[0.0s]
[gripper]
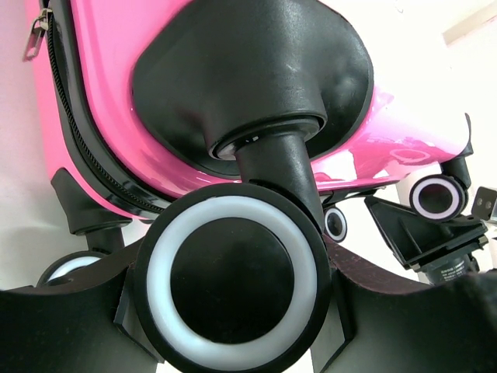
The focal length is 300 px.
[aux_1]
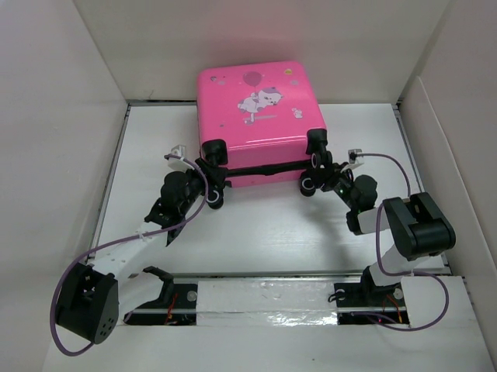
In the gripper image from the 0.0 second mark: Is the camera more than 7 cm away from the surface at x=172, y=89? Yep.
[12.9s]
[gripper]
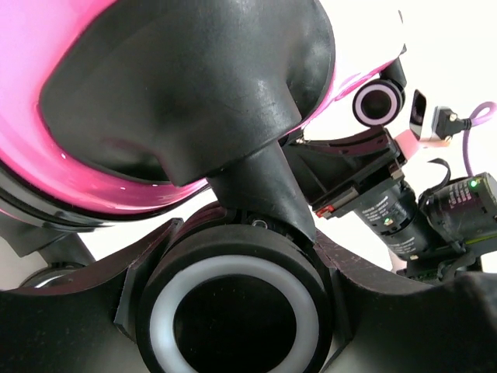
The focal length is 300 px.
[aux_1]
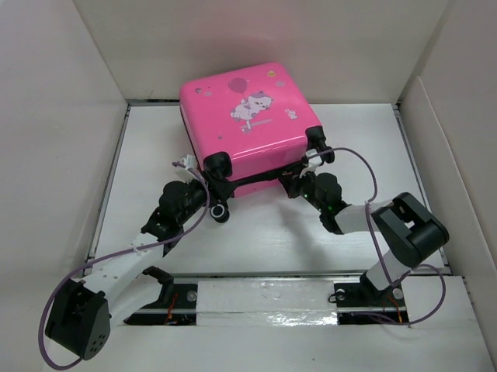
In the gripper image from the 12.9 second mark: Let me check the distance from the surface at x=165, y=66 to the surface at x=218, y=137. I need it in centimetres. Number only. 2.7
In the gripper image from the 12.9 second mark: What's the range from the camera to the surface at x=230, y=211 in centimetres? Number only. 10.6
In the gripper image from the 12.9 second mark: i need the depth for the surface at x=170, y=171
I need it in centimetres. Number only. 11.3
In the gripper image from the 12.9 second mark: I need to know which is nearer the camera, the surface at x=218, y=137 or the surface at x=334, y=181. surface at x=218, y=137
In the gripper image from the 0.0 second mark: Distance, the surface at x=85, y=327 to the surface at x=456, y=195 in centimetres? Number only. 36.8
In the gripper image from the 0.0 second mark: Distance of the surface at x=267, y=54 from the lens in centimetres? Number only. 10.9
